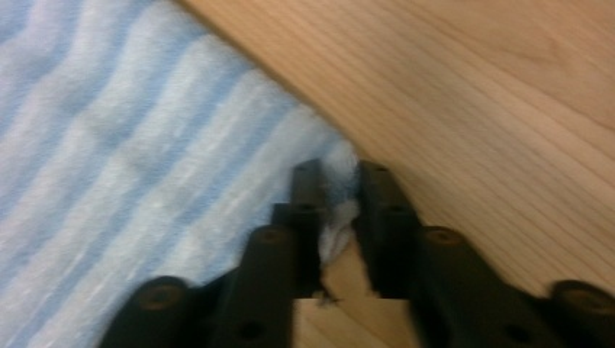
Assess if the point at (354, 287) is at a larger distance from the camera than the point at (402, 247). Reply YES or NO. YES
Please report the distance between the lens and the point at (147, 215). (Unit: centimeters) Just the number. 10.1
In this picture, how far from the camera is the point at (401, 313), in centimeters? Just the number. 11.5
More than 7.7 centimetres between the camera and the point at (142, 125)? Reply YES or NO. YES
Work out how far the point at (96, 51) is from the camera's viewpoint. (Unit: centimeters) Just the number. 10.4
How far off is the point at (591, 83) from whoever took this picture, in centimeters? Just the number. 10.5
